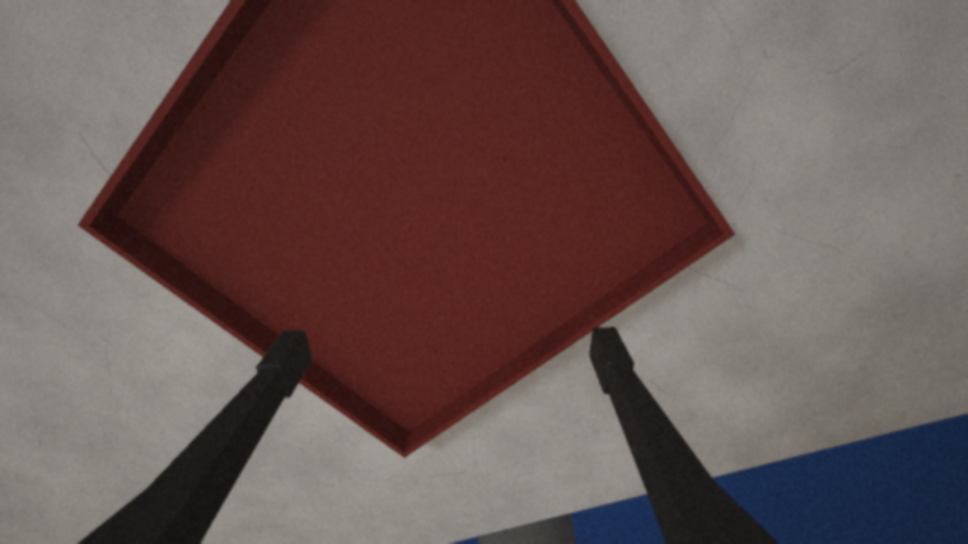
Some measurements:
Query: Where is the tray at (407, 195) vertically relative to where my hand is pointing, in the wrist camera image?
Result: 18mm up
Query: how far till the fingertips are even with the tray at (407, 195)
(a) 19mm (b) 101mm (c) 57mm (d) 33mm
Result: (b) 101mm
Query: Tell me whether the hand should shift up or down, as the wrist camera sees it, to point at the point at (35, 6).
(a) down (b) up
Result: (b) up
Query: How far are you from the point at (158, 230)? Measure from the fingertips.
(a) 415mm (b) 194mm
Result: (b) 194mm
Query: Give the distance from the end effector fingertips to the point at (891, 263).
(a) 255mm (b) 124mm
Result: (a) 255mm
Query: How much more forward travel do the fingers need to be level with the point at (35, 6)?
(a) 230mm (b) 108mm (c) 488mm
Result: (b) 108mm
